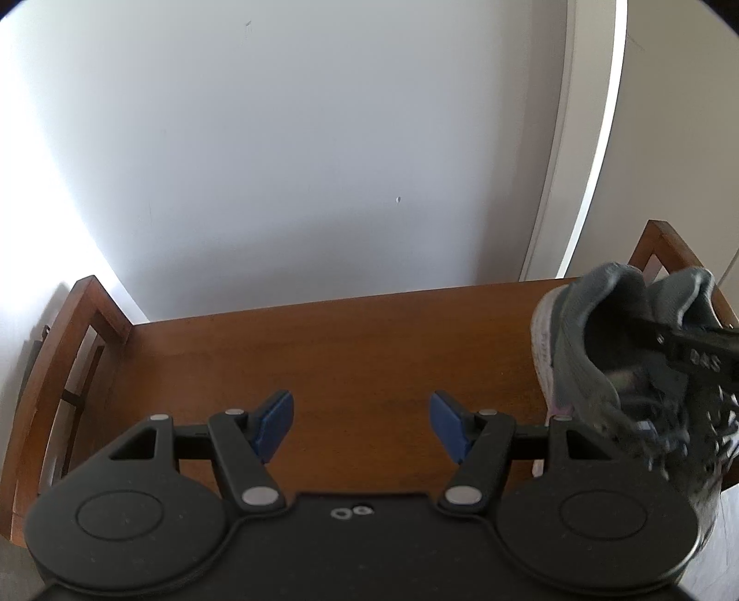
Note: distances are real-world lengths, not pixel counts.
Quick check: how far is the point at (437, 75) from the point at (379, 566)?
315 mm
Using depth, how far is the point at (108, 324) from the point at (390, 47)?
395 mm
Let me check the distance from the point at (532, 150) to the point at (272, 170).
258 mm
Range to the point at (390, 47)?
216 mm
Say the depth of the point at (409, 143).
287 mm
What's the depth of the point at (379, 566) in this frame?
43 mm
The point at (108, 324) closer than 200 mm to the lens? Return a boolean.
False
